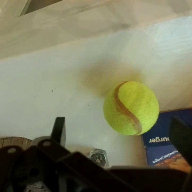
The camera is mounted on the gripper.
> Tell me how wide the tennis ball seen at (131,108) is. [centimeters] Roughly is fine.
6 cm
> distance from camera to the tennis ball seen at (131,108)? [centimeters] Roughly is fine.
20 cm
